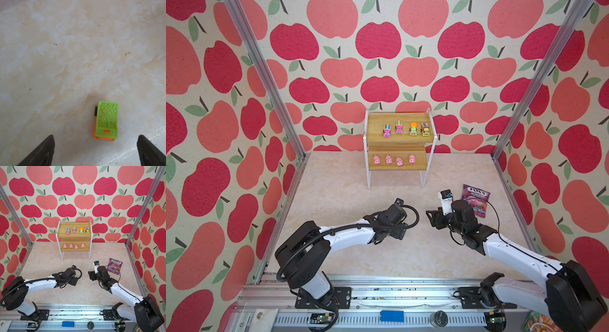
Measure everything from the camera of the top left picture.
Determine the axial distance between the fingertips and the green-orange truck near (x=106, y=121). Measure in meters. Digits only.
0.024
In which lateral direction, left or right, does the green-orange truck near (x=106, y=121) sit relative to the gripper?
right
